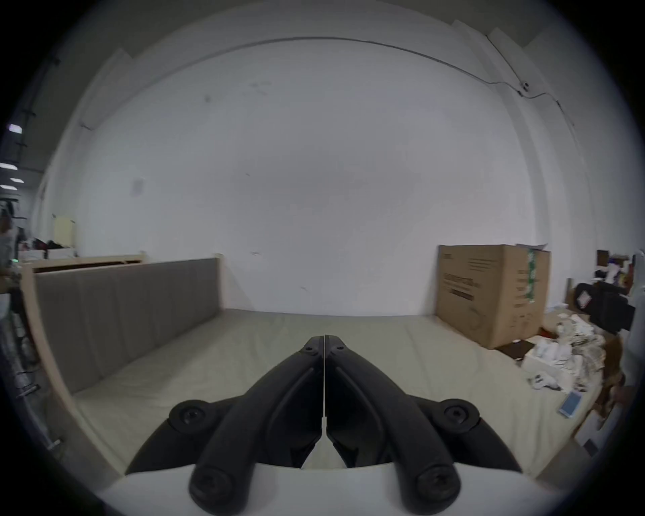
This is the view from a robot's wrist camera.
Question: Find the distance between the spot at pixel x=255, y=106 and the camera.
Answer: Approximately 117.2 cm.

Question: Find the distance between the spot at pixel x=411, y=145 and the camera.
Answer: Approximately 116.7 cm.

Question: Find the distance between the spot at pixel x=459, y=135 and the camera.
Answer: Approximately 113.7 cm.

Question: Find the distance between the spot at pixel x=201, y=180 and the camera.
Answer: Approximately 121.1 cm.

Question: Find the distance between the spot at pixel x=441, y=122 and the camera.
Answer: Approximately 113.8 cm.

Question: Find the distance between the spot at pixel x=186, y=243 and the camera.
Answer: Approximately 123.4 cm.

